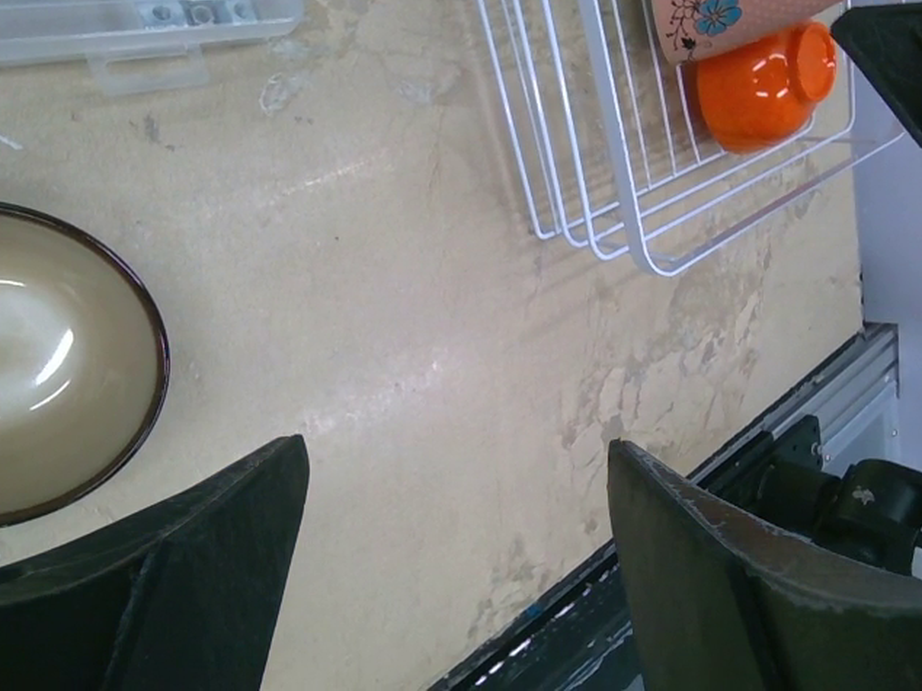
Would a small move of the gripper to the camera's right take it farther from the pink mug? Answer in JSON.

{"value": "no"}

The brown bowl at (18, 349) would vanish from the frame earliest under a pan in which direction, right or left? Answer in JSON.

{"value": "right"}

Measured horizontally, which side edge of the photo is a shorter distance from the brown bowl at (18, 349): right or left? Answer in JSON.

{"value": "left"}

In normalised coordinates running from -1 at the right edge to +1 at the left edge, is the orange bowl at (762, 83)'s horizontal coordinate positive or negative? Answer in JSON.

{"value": "negative"}

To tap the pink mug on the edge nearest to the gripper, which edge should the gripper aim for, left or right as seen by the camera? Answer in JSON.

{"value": "left"}

